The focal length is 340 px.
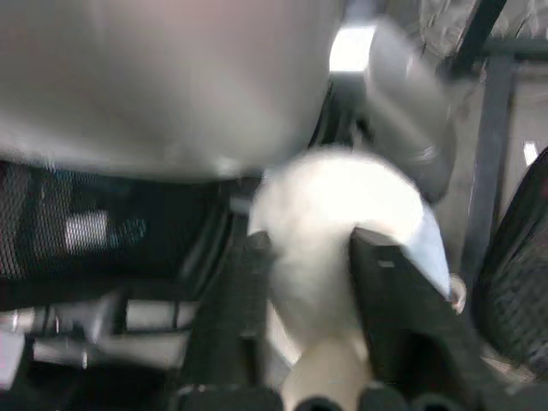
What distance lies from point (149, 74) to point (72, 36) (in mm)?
21

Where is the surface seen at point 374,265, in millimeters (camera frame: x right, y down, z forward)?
(25, 14, 80)

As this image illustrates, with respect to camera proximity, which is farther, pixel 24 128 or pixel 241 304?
pixel 24 128

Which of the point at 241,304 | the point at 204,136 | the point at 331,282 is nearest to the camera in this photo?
the point at 241,304

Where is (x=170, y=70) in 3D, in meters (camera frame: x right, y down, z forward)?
(-0.030, -0.042, 0.103)

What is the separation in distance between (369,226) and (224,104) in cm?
6.6

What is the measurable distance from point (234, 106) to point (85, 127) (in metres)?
0.05

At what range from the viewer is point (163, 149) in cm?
12.3

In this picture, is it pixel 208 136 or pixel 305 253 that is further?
pixel 208 136

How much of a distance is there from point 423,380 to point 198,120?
3.96 inches

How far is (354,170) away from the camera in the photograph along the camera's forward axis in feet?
0.34

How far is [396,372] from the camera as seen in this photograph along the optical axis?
0.07 m

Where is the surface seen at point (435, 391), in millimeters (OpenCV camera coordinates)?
(30, 33, 60)

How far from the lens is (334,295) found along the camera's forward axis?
0.09 metres

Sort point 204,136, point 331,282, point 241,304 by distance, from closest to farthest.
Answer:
point 241,304 < point 331,282 < point 204,136

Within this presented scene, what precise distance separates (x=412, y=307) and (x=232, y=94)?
0.09 meters

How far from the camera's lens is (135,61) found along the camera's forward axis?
9.7cm

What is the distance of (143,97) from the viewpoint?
0.10m

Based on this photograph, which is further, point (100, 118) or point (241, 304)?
point (100, 118)

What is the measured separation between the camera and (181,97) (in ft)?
0.36

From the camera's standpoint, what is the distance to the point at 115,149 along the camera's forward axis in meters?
0.12

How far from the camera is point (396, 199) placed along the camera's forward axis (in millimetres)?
104
